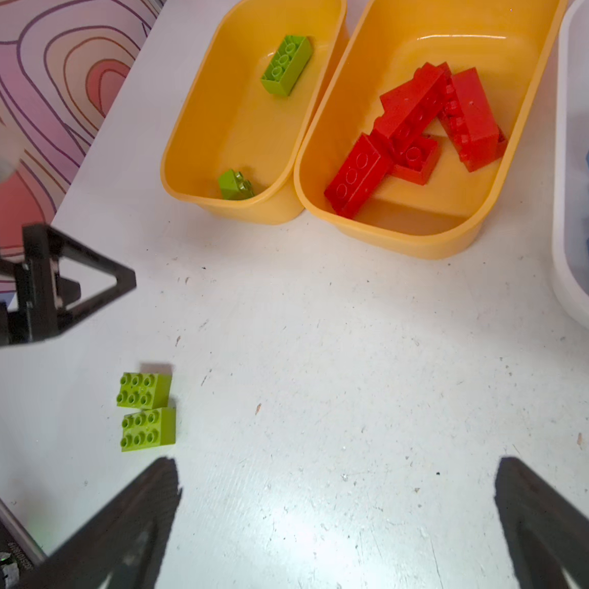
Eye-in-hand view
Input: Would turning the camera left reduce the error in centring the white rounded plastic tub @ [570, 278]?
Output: no
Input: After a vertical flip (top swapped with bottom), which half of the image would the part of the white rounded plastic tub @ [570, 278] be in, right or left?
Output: right
